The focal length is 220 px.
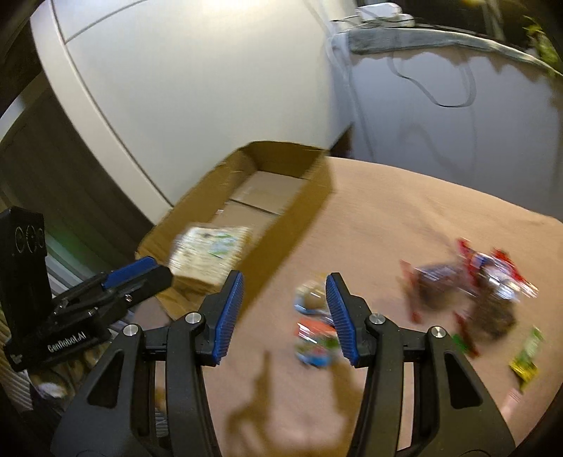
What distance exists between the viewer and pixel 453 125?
1.442ft

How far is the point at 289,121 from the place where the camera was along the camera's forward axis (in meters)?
0.453

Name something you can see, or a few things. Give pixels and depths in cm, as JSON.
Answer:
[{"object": "tan cloth", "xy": [405, 211], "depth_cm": 23.1}]

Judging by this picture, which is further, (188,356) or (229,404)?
(229,404)

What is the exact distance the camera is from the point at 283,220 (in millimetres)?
217

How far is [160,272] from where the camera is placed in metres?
0.134

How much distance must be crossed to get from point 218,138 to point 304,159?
0.154m

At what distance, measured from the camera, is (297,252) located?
0.250 metres

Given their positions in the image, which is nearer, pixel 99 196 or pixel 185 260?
pixel 185 260

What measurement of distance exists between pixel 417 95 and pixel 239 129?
0.514m

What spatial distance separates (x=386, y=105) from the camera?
1.804 ft

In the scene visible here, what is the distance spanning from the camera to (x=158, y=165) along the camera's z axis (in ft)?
0.892

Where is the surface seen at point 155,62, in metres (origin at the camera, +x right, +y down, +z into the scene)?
(-0.180, -0.227, 0.206)

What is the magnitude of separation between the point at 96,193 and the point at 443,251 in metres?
0.530

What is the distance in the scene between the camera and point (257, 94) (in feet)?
1.202

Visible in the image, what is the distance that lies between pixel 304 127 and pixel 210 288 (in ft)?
1.429

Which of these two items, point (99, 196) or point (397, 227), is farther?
point (99, 196)

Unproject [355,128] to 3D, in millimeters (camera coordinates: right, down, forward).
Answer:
(262, -335, 695)
